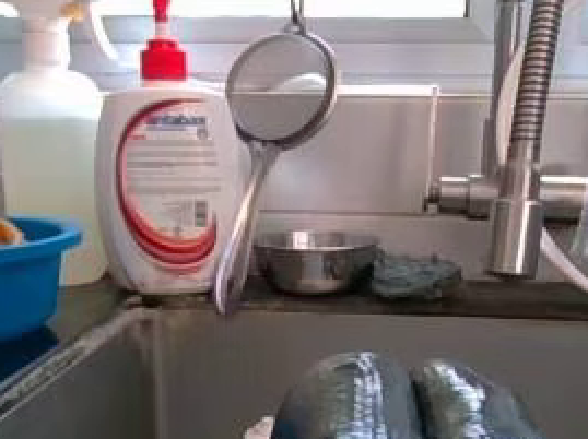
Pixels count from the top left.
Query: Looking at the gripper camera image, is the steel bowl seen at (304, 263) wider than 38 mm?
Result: Yes
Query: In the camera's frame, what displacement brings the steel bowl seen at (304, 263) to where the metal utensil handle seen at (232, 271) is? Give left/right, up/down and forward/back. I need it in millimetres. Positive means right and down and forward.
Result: -48, 5, 5
